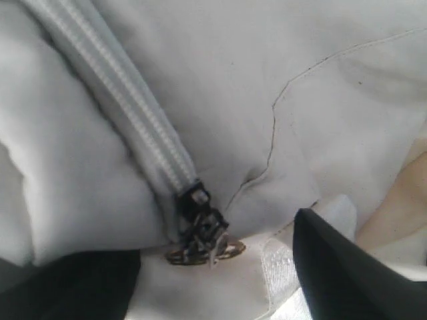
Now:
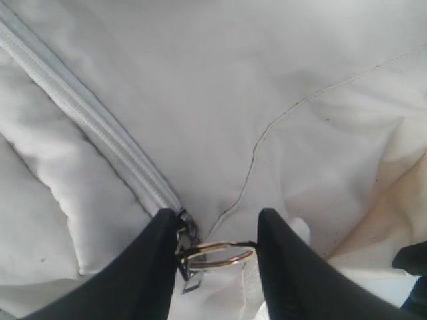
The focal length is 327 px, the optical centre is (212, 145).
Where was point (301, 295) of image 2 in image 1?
on the gripper
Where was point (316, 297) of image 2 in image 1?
on the gripper
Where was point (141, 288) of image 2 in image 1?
on the gripper
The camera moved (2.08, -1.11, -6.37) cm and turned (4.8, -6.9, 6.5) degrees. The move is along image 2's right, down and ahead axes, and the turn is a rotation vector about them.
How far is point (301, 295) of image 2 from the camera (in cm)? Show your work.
Same point in image 1: it moves with the camera, so can't triangulate
Depth by eye ≈ 6.7 cm
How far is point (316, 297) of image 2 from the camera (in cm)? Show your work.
Same point in image 1: it moves with the camera, so can't triangulate
Depth by eye ≈ 6.5 cm
